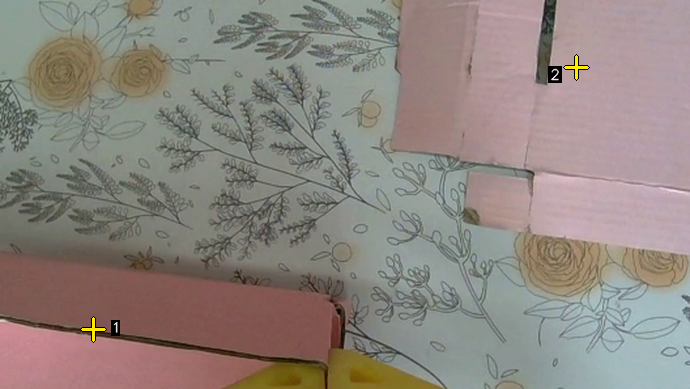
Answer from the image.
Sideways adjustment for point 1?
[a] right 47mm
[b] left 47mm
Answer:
b
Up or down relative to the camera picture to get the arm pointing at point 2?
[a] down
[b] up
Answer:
b
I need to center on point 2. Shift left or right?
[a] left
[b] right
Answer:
b
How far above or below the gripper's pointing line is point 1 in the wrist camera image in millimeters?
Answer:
up 1mm
